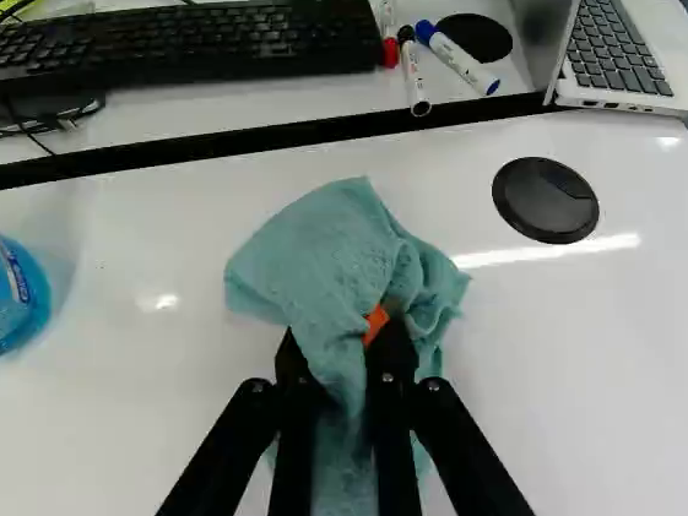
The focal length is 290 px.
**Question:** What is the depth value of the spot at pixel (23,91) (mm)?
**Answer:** It's roughly 277 mm from the lens.

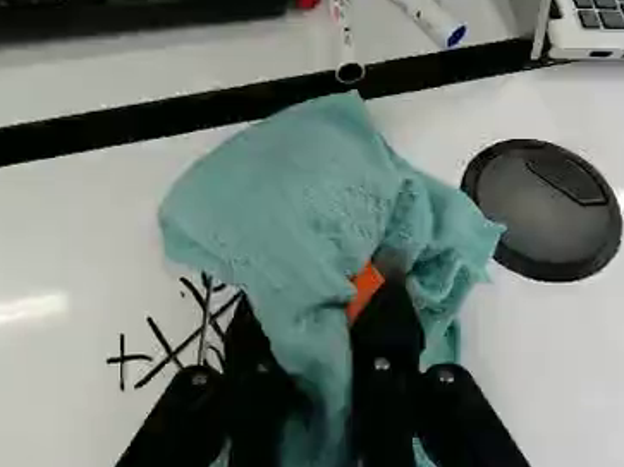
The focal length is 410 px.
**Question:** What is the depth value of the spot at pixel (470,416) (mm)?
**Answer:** It's roughly 114 mm from the lens.

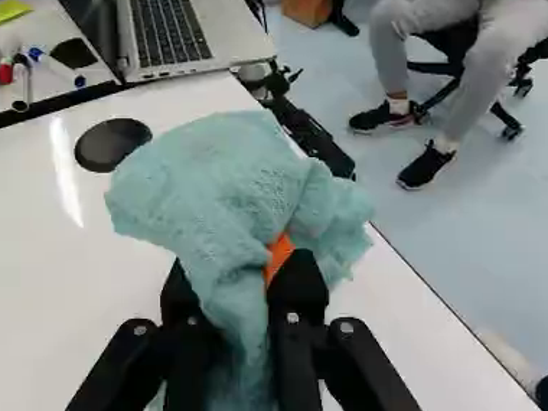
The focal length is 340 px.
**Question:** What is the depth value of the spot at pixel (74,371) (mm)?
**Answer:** It's roughly 244 mm from the lens.

